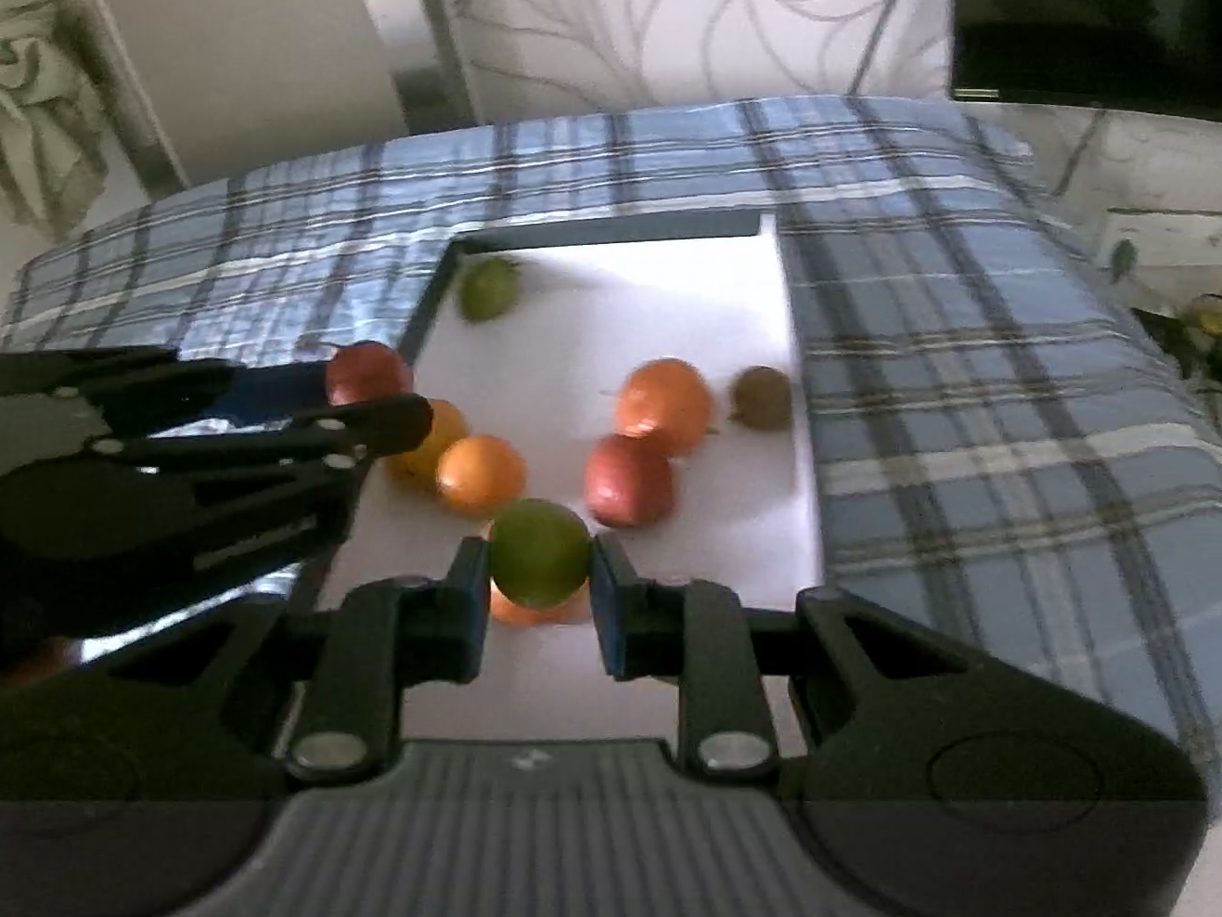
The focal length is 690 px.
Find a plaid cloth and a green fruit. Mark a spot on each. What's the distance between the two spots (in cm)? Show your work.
Plaid cloth: at (1021, 477), depth ≈ 22.5 cm
Green fruit: at (541, 544), depth ≈ 13.6 cm
Difference in the image plane ≈ 19.3 cm
Depth difference = 22.5 − 13.6 = 8.9 cm
Total distance = √(difference in the image plane² + depth difference²) = √(19.3² + 8.9²) = 21.3 cm
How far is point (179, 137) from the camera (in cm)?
64.2
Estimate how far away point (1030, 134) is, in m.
0.559
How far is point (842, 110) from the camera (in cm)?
45.0
